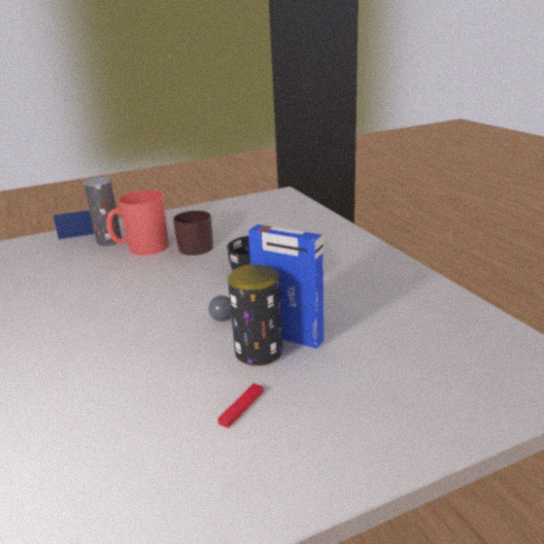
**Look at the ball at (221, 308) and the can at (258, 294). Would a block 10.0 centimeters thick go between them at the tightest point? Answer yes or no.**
no

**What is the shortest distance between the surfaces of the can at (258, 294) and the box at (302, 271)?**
approximately 1.0 centimeters

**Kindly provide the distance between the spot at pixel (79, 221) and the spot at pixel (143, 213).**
approximately 21.9 centimeters

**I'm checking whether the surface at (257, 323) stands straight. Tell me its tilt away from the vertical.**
approximately 0°

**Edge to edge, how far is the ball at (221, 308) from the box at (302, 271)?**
approximately 4.7 centimeters

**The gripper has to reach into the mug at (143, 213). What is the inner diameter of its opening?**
approximately 8.3 centimeters

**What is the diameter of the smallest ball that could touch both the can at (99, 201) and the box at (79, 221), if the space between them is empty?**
approximately 3.4 centimeters

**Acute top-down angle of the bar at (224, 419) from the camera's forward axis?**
approximately 34°

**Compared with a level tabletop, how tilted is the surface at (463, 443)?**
approximately 0°

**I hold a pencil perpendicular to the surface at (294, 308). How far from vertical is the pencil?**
approximately 90°

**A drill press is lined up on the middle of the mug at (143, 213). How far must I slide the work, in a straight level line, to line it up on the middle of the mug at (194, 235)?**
approximately 10.0 centimeters

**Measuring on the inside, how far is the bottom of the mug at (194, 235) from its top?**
approximately 6.4 centimeters

